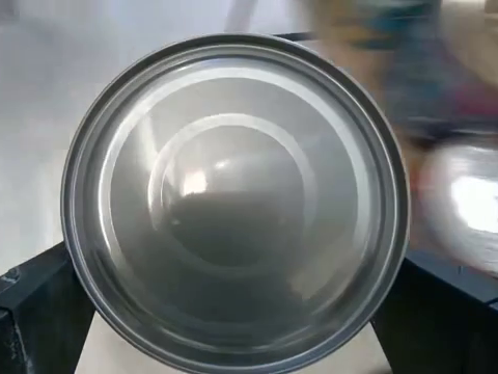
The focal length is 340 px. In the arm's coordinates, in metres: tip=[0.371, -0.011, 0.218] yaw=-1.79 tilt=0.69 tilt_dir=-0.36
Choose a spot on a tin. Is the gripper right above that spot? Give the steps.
Tin: at (233, 197)
Where the gripper would land: (234, 245)
Error right in the picture ≈ -0.007 m
Error up in the picture ≈ 0.007 m
Picture right, in the arm's axes = (cos(yaw), sin(yaw)) = (cos(-1.79), sin(-1.79)) = (-0.217, -0.976)
Picture up, in the arm's axes = (-sin(yaw), cos(yaw)) = (0.976, -0.217)
Move = error right × picture right + error up × picture up = -0.007 × (-0.217, -0.976) + 0.007 × (0.976, -0.217) = (0.008, 0.005) m
New position = tip + move = (0.371, -0.011) + (0.008, 0.005) = (0.379, -0.006) m
Length of the move = √(0.008² + 0.005²) = 0.009 m
Lined up (within 0.02 m)? 0.009 < 0.02, so yes
